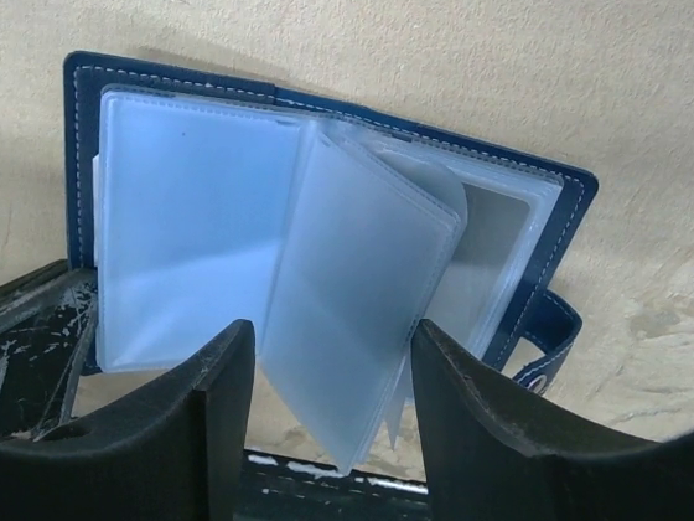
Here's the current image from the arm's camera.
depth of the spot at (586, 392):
20.8 cm
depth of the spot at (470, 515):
8.3 cm
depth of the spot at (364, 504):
25.0 cm
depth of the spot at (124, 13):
15.8 cm
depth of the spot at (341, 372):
16.4 cm
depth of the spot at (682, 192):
16.6 cm
